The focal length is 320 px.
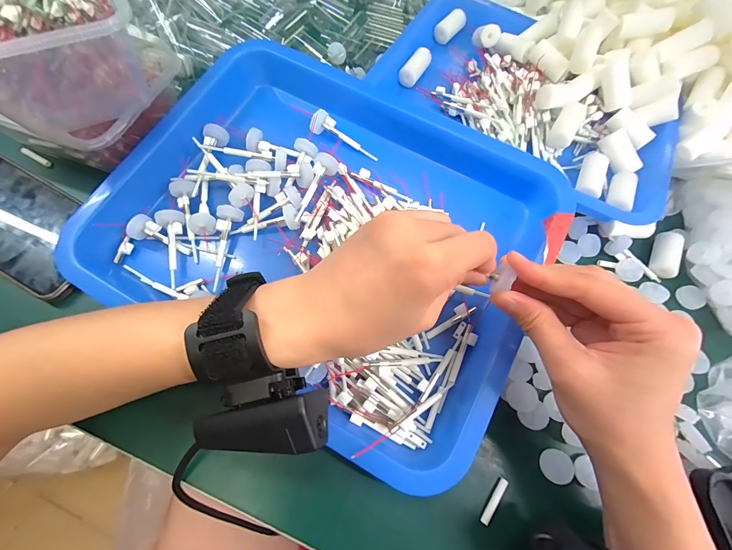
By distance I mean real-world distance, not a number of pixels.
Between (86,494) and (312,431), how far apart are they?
103.0 centimetres

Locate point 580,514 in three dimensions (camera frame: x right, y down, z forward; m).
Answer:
(0.143, 0.159, 0.212)

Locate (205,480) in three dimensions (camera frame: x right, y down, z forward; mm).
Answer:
(-108, 138, 215)

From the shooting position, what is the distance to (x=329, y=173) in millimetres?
272

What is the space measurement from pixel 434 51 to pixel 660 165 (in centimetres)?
25.3

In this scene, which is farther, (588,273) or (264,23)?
(264,23)

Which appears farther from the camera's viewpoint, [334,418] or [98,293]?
[98,293]

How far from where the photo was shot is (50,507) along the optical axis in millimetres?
753

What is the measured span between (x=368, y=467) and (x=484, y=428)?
77 millimetres

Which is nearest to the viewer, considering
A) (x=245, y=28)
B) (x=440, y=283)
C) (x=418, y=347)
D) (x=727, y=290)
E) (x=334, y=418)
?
(x=440, y=283)

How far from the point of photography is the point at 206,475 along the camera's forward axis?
0.705ft

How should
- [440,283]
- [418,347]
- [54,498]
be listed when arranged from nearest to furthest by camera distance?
1. [440,283]
2. [418,347]
3. [54,498]

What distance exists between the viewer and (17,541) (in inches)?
27.90

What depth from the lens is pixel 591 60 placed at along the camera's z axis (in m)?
0.302

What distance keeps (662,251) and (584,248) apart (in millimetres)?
71

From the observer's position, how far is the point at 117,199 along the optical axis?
25.3cm

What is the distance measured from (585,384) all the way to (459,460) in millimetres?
89

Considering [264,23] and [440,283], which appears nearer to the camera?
[440,283]

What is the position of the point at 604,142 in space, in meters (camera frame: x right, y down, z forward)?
(0.226, -0.126, 0.301)

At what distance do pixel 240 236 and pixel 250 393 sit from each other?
14.9cm

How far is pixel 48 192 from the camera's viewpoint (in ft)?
0.881

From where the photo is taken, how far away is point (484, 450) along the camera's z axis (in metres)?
0.229

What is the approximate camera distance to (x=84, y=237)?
0.793ft
